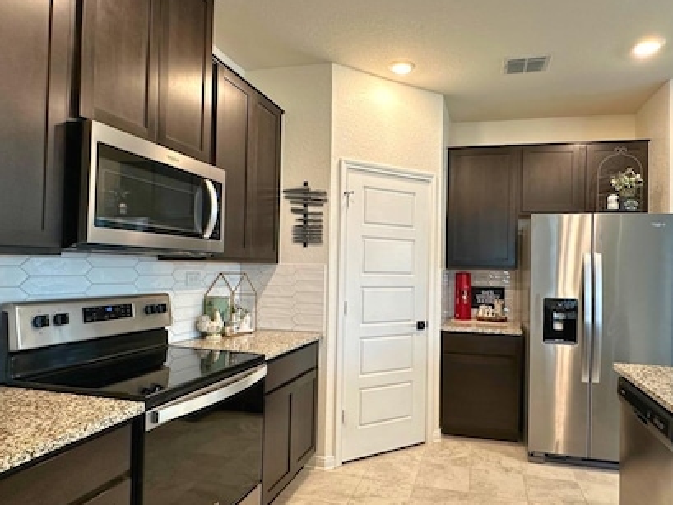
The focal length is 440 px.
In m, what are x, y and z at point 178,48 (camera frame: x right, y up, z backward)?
(-0.67, 0.89, -2.00)

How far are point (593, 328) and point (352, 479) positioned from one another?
1.95 meters

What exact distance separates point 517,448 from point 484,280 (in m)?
1.47

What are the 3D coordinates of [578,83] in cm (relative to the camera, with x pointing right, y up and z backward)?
(186, 129, -315)

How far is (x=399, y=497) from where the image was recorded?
2568 millimetres

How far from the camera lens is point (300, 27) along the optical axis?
2.66 meters

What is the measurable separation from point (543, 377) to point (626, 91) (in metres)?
2.35

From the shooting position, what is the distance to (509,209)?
3.70 m

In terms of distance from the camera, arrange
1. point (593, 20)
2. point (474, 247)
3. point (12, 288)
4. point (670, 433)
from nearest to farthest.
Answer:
point (670, 433), point (12, 288), point (593, 20), point (474, 247)

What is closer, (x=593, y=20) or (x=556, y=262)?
(x=593, y=20)

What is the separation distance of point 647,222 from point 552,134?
55.5 inches

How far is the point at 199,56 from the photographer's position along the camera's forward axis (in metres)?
2.14

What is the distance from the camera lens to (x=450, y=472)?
9.39 ft

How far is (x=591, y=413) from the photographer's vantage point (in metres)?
2.91

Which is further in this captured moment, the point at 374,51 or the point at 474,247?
the point at 474,247

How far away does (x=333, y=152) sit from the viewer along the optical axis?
120 inches

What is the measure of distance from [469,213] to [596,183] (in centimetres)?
108

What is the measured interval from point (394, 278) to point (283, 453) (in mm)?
1413

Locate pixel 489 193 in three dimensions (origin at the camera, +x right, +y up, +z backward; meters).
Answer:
(1.38, 0.53, -3.76)

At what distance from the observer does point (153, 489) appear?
1.48m

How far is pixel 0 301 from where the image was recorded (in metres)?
1.71

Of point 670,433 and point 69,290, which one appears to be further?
point 69,290

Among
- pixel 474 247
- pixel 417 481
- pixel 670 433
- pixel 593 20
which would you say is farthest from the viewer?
pixel 474 247
